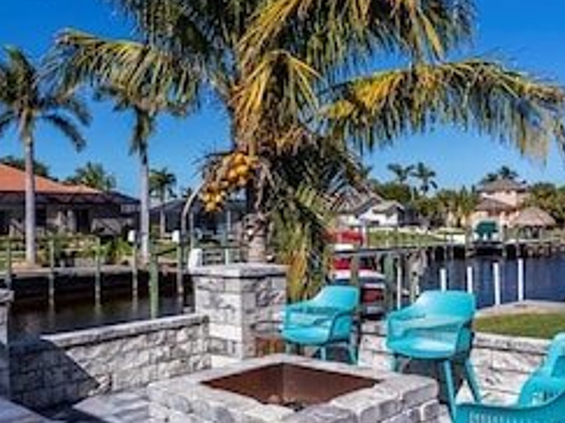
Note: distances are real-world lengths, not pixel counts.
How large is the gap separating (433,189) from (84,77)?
73774 mm

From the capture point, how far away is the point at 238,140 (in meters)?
6.61

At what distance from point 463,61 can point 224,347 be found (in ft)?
12.6

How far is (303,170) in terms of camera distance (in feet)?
22.9

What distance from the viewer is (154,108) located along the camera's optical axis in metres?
7.66

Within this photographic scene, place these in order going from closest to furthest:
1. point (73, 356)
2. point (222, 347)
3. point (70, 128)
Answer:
point (73, 356) → point (222, 347) → point (70, 128)

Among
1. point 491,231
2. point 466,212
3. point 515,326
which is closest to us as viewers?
point 515,326

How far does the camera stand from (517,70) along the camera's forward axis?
21.8ft

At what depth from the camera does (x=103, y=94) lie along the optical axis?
769cm

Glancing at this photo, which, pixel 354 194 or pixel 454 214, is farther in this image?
pixel 454 214

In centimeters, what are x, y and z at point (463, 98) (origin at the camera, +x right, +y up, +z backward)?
(181, 117, -680)

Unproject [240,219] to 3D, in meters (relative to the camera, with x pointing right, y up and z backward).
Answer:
(-0.56, -0.10, -7.45)

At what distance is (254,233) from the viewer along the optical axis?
6.95 meters

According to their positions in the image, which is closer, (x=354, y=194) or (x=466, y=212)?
(x=354, y=194)

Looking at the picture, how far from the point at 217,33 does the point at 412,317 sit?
3825 mm

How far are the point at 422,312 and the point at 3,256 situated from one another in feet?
81.9

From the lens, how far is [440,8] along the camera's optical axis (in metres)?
6.69

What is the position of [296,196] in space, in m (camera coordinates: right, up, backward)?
(0.10, 0.17, -6.93)

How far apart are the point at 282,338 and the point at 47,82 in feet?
14.3

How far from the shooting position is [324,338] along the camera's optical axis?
17.6 feet

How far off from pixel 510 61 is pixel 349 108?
1.61 meters

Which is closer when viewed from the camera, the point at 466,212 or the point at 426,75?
the point at 426,75

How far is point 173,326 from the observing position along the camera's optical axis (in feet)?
21.0
